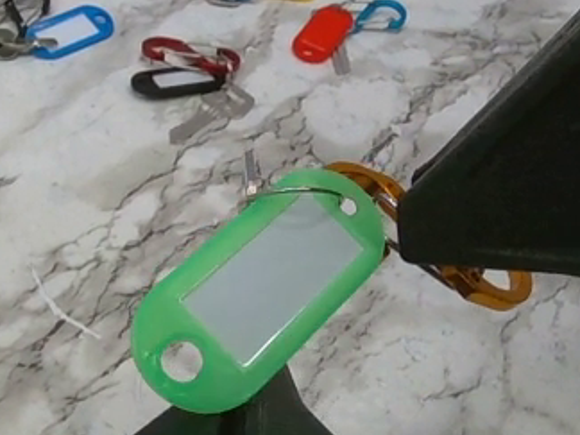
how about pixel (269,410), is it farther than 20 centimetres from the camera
no
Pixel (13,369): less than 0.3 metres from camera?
yes
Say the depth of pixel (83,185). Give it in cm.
It's roughly 30 centimetres from the lens.
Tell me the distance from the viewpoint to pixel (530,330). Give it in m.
Depth: 0.30 metres.
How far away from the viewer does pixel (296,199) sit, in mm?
It's about 115 millimetres away.
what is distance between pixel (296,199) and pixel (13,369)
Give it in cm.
I get 17 centimetres.
